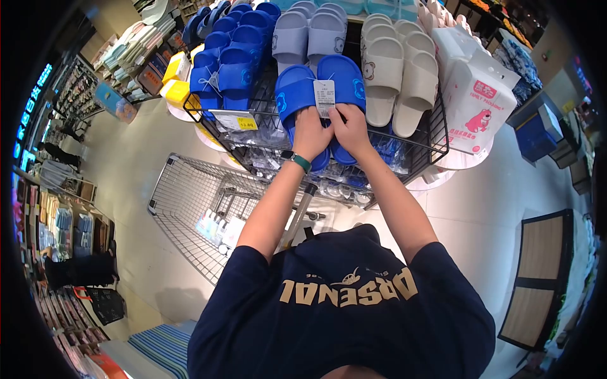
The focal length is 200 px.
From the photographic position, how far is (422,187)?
30.55 inches

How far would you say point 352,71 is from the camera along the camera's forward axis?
1.251 ft

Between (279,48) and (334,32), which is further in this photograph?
(279,48)

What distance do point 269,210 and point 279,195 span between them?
0.034 meters

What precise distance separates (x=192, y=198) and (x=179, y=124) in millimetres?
999

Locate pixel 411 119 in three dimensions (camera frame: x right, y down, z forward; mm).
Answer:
(291, -207, 485)

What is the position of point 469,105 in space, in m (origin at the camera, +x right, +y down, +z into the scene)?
(0.423, -0.229, 0.353)

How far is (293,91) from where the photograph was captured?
393mm

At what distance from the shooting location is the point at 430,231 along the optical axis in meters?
0.328

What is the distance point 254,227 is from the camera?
1.162ft

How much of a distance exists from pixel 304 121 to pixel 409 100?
0.941ft

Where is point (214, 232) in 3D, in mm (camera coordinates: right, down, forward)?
(-538, 234, 976)

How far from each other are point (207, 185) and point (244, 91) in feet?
2.566

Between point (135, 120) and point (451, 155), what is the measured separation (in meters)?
3.157

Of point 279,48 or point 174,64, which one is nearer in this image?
point 279,48

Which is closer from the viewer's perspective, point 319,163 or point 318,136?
point 318,136

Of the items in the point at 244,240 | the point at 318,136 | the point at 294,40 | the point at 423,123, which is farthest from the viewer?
the point at 423,123

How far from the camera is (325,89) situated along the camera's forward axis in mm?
344

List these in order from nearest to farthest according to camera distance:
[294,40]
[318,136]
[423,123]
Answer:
[318,136]
[294,40]
[423,123]

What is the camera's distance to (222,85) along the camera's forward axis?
0.447m

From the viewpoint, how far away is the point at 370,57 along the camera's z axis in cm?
39.4

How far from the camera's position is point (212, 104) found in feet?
1.720

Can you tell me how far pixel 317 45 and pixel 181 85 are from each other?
52.0 centimetres
